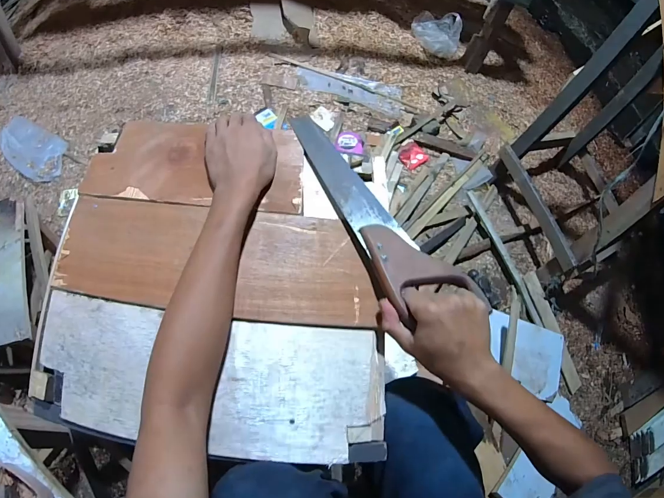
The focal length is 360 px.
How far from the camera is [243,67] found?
3.296 feet

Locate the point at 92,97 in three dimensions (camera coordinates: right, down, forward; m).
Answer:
(-0.750, -0.450, 0.876)

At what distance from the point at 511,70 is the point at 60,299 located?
1.634 m

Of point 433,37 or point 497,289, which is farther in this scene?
point 433,37

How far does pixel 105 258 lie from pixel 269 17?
3.407ft

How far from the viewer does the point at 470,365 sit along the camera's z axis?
1.050 ft

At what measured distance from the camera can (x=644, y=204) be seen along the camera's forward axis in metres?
0.537

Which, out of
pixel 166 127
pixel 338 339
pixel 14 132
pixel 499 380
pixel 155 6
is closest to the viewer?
pixel 499 380

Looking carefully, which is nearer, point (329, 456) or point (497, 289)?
point (329, 456)

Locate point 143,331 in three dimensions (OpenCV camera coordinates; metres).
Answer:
(-0.195, 0.090, 0.336)

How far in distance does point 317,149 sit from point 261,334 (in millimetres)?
246

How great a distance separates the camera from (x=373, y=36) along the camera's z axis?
3.665 ft

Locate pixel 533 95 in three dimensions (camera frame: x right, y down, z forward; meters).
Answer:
(0.840, -0.616, 1.240)

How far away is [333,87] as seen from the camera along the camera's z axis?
104.7 centimetres

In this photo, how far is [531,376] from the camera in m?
0.734

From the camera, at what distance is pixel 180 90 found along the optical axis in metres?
0.924

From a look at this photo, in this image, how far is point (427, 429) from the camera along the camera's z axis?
1.178ft

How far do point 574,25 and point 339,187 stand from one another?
2.852 meters

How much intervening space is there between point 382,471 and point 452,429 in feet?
0.341

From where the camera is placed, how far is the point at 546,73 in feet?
4.449

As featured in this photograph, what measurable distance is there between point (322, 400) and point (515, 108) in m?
1.272

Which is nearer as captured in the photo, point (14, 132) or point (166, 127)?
point (166, 127)

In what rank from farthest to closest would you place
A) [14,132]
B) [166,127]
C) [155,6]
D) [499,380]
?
[155,6] > [14,132] > [166,127] > [499,380]
